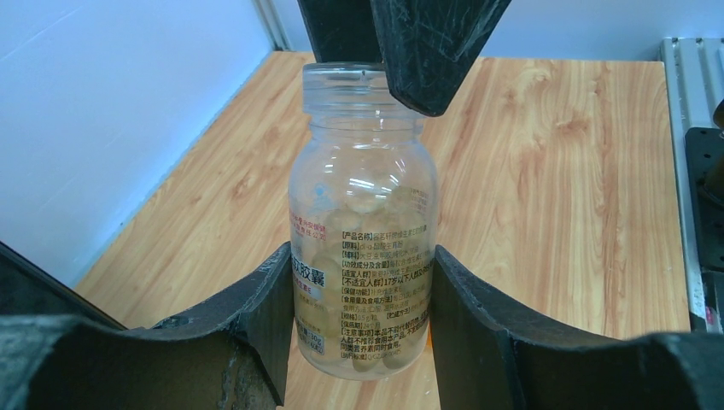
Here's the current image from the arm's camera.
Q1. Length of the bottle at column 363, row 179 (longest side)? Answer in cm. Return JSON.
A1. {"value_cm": 9.5}

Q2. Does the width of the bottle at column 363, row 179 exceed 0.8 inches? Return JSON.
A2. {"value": true}

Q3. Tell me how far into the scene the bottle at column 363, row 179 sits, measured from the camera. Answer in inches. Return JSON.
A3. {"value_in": 4.0}

